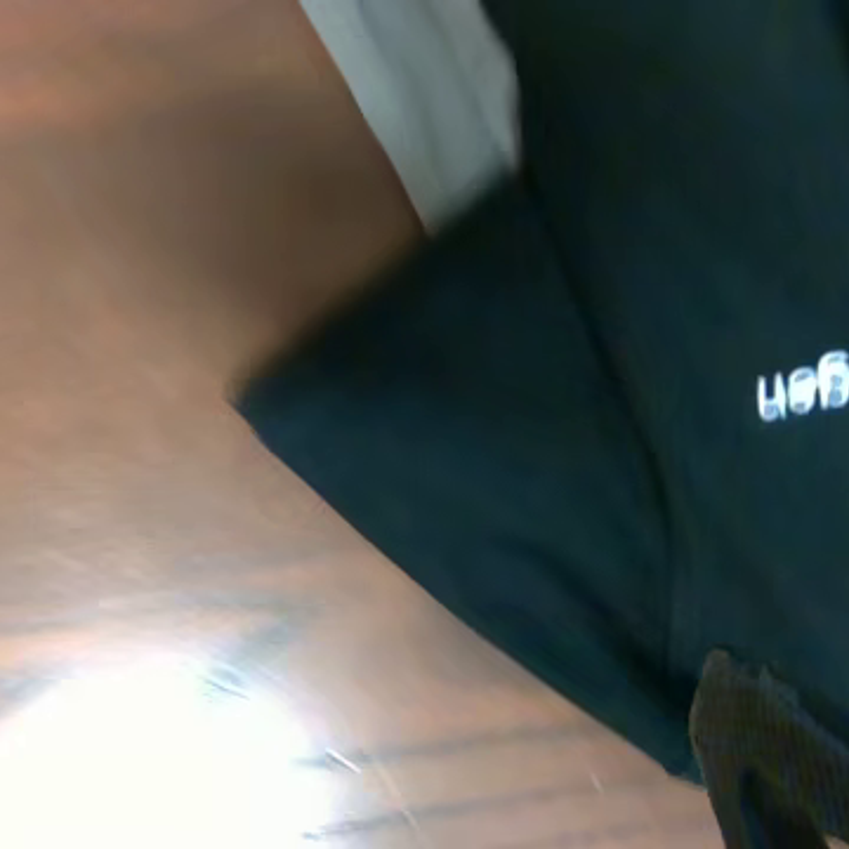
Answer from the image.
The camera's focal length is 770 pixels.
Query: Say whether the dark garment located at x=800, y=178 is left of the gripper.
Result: no
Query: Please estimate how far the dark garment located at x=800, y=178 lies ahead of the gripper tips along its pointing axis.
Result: approximately 0.183 meters
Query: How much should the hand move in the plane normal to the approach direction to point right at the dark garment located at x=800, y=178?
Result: right: 0.153 meters, up: 0.041 meters
